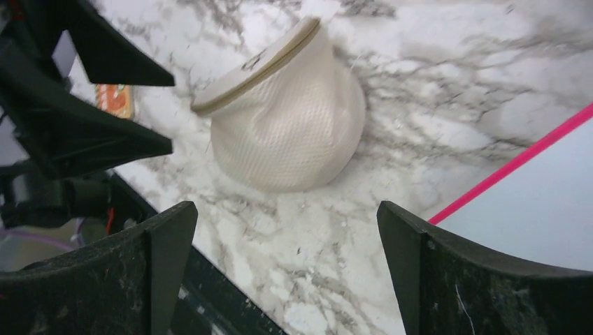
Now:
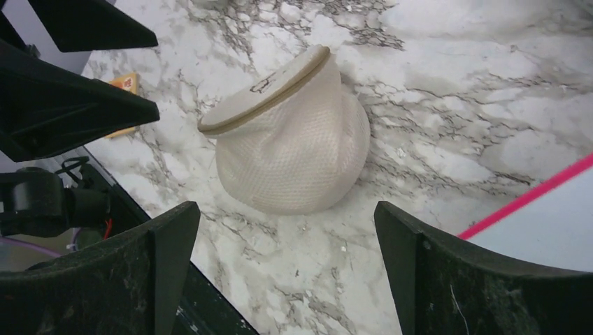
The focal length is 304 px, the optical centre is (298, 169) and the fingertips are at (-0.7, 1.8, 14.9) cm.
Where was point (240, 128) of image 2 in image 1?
[231, 105]
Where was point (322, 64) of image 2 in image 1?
[311, 35]
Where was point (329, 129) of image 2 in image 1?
[322, 102]
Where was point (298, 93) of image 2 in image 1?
[288, 65]
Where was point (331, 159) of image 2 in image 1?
[326, 132]
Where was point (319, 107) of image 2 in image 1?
[311, 80]
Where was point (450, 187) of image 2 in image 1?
[448, 156]
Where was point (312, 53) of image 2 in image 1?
[301, 24]
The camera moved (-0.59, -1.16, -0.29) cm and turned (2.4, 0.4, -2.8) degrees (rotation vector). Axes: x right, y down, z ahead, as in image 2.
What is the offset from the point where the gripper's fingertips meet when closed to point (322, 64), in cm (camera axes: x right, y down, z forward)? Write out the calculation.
Match in image 1: (311, 35)
Lens distortion: small, but the parallax is too slight for a reliable depth
Depth: about 27.2 cm
Right of the camera = (x - centre x) * depth / focal length = (322 - 298) * 27.2 / 304 = 2.1 cm
Down from the camera = (y - centre y) * depth / focal length = (64 - 169) * 27.2 / 304 = -9.4 cm
Offset = (right, down, depth) - fingertips = (2.1, -9.4, 27.2) - (-0.7, 1.8, 14.9) = (2.8, -11.2, 12.3) cm
Between the fingers? no
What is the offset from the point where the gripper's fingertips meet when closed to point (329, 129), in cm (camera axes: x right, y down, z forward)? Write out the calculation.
Match in image 1: (322, 102)
Lens distortion: small
With the camera's turn undone = (322, 102) rotated by (-2.4, -0.4, 2.8) degrees = (323, 116)
Shift in y = 116 - 129 = -13 px
Pixels from centre = 116 - 169 = -53 px
Depth = (focal length * move down - pixels from centre * move ahead) / shift = (304 * (-1.16) - (-53) * (-0.29)) / (-13) = (-352.64 - 15.37) / (-13) = -368.01 / (-13) = 28.3 cm
Right of the camera = (x - centre x) * depth / focal length = (329 - 298) * 28.3 / 304 = 2.9 cm
Down from the camera = (y - centre y) * depth / focal length = (129 - 169) * 28.3 / 304 = -3.7 cm
Offset = (right, down, depth) - fingertips = (2.9, -3.7, 28.3) - (-0.7, 1.8, 14.9) = (3.6, -5.5, 13.4) cm
Between the fingers? no
